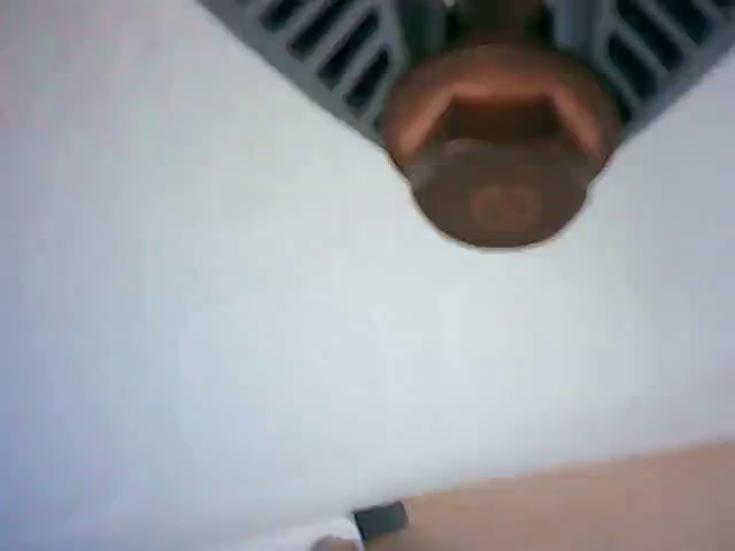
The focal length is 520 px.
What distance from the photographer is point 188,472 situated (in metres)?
0.264

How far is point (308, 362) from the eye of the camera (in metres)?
0.270

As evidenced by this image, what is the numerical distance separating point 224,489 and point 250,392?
4.8cm

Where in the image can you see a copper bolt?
(498, 160)

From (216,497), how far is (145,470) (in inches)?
1.65

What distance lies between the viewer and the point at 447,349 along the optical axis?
0.259m

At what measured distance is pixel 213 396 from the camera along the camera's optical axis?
274mm

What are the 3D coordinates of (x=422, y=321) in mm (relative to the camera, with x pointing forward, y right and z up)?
(265, 34, -27)

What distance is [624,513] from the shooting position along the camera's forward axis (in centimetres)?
22.5

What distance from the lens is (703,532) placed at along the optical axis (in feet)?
0.712

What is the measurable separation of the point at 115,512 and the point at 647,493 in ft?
0.823

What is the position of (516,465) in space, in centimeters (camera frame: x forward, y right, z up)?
(23.7, 7.3, -8.9)

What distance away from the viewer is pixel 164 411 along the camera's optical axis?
0.905ft

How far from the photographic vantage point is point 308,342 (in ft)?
0.896
